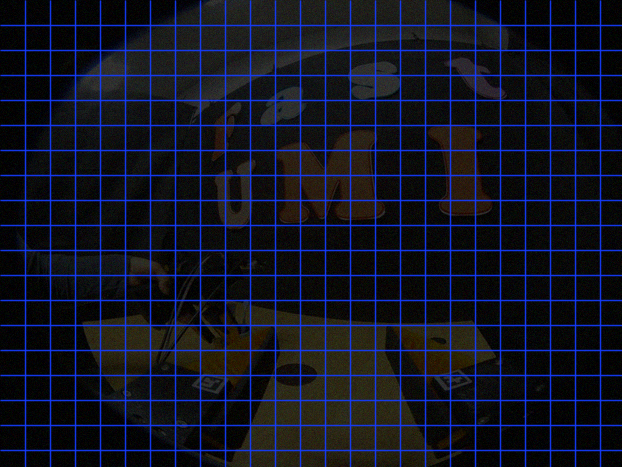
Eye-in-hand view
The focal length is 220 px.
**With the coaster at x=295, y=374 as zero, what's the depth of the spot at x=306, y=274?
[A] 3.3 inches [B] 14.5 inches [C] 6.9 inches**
[B] 14.5 inches

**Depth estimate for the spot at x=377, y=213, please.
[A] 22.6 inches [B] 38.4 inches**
[A] 22.6 inches

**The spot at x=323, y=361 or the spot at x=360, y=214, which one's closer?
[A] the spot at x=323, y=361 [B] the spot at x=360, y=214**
[A] the spot at x=323, y=361

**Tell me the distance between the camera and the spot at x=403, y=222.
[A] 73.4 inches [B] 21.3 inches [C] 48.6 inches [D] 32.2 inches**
[B] 21.3 inches

